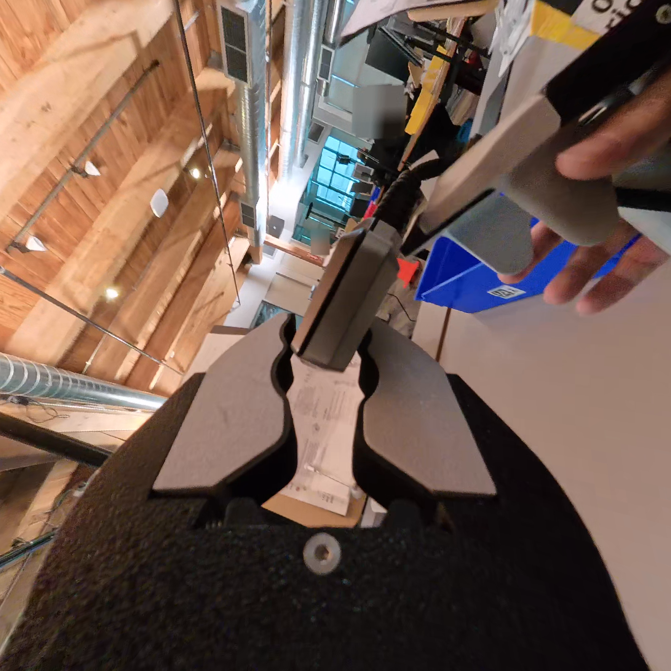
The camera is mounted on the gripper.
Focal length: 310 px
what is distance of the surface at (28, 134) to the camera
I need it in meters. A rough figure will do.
2.0

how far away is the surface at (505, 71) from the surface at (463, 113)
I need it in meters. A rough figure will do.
3.4

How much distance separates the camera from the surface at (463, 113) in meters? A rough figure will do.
3.7

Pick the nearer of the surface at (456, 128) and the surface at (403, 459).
surface at (403, 459)

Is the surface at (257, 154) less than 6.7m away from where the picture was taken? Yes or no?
Yes

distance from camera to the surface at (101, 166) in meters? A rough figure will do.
3.0

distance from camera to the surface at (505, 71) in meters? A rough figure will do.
1.0

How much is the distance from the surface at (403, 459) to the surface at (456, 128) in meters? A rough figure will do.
4.0

